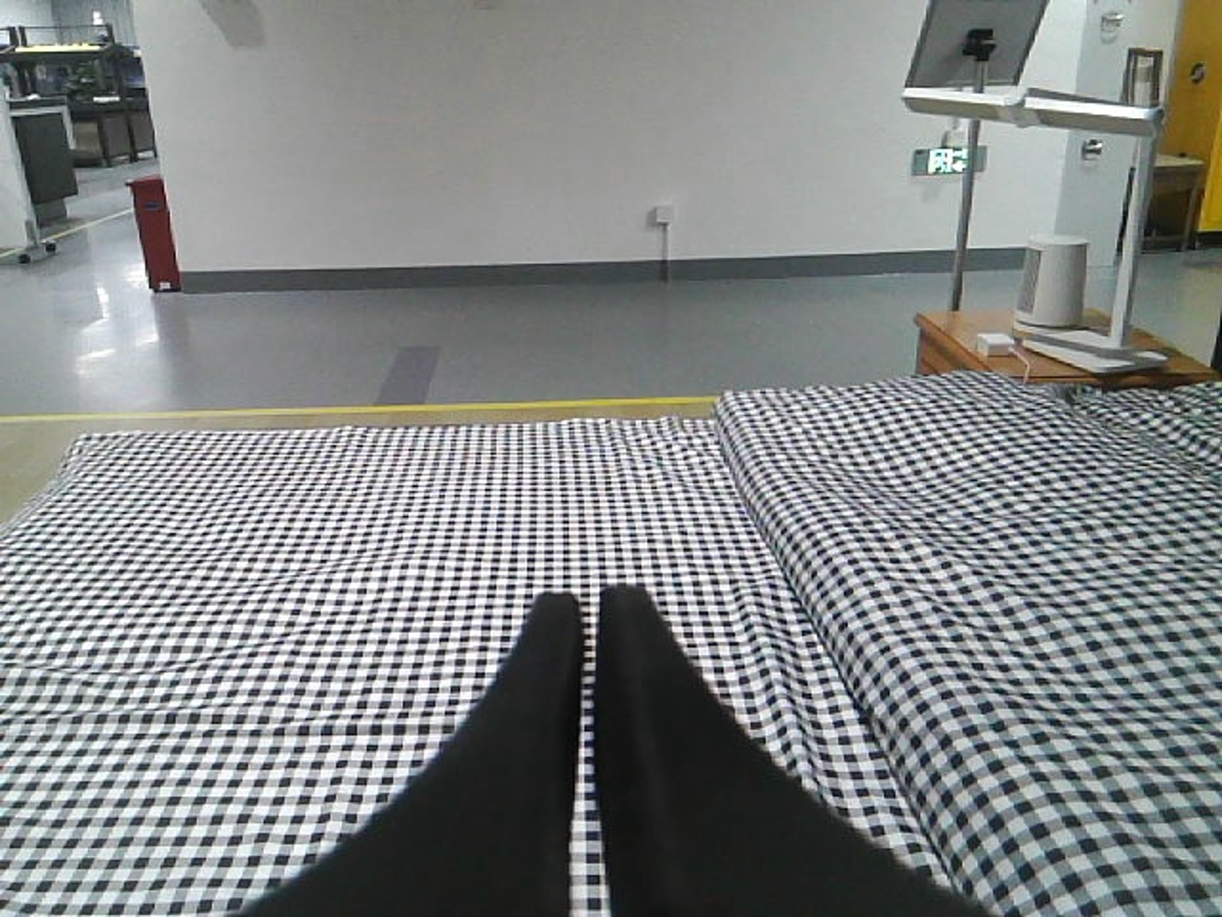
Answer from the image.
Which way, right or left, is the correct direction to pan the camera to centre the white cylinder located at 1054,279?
Right
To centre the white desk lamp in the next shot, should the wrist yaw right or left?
Right
